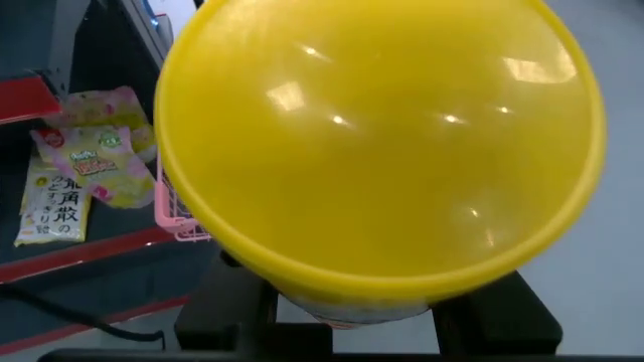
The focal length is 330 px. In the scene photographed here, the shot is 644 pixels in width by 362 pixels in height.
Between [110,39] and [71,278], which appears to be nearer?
[110,39]

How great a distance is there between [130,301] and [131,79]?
2.257ft

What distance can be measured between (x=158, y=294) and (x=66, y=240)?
0.401 meters

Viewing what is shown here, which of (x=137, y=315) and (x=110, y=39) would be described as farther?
(x=137, y=315)

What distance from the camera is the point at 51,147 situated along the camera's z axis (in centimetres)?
59.6

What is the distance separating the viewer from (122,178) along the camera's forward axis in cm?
64.8

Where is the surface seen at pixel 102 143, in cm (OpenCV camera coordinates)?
(-38.8, -6.9, 59.1)

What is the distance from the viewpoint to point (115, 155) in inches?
23.69

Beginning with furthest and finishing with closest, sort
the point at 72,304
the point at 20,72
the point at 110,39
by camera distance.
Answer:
the point at 72,304 > the point at 110,39 > the point at 20,72

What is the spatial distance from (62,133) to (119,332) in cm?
71.0

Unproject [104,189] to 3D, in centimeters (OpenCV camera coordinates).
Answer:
(-43.1, 1.5, 66.3)

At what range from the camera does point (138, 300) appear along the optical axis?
3.299 feet

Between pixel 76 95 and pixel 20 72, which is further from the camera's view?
pixel 76 95

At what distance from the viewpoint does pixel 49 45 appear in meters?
0.360

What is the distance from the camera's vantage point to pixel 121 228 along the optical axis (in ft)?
2.304

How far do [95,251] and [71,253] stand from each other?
0.042 meters

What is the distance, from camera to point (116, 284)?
1018 millimetres

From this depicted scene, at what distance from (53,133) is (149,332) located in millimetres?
715

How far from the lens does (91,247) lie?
695 mm

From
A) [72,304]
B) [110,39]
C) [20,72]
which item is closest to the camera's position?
[20,72]

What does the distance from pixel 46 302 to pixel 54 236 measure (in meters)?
0.486

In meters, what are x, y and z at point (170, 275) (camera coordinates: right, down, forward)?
(-0.465, 0.291, 1.034)

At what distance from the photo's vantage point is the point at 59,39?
0.380m
